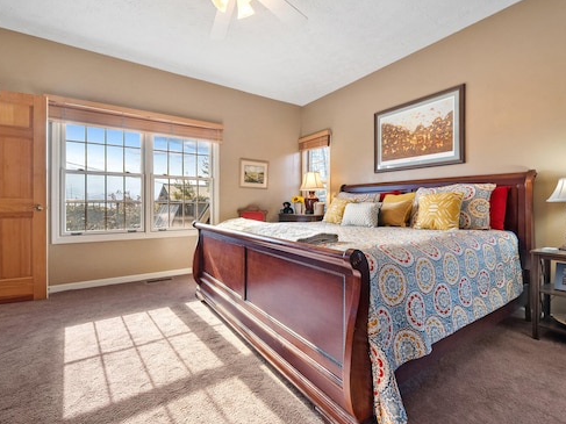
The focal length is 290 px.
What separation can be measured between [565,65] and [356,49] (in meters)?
1.88

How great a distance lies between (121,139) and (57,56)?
1.09m

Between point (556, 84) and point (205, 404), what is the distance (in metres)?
3.59

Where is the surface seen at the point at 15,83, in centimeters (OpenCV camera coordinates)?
(-293, -141, 297)

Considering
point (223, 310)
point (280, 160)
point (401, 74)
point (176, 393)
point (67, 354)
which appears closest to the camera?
point (176, 393)

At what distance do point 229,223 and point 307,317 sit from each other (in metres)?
1.41

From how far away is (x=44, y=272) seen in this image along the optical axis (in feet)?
9.77

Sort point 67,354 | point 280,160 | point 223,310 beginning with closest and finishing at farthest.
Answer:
1. point 67,354
2. point 223,310
3. point 280,160

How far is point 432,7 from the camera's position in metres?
2.69

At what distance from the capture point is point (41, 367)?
1742 millimetres

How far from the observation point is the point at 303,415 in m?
1.44

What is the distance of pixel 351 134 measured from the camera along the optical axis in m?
4.31

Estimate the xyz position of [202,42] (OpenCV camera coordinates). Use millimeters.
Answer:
(-921, -1934, 3184)

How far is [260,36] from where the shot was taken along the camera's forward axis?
3.11 m

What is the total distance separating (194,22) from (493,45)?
2968 millimetres

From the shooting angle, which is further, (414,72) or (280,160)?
(280,160)

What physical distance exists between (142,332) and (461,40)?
417cm

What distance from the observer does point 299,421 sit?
1.40 m

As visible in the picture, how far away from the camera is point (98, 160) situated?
3.49 m

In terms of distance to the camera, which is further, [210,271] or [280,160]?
[280,160]

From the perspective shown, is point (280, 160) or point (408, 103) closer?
point (408, 103)

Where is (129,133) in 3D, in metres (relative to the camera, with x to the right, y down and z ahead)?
(-2.03, -1.04, 3.66)

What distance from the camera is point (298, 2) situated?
261cm
